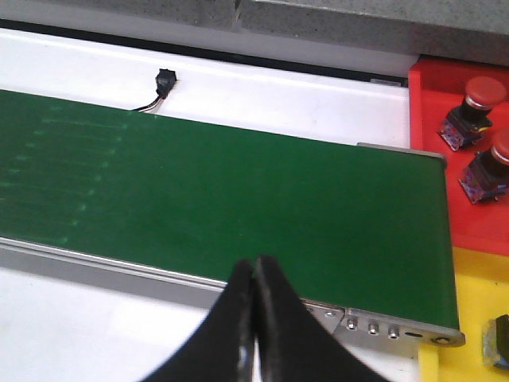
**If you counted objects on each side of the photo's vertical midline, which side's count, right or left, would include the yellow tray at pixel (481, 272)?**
right

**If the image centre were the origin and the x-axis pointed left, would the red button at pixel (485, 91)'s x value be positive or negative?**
negative

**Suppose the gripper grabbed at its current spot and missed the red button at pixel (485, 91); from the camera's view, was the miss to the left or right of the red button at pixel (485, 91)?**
left

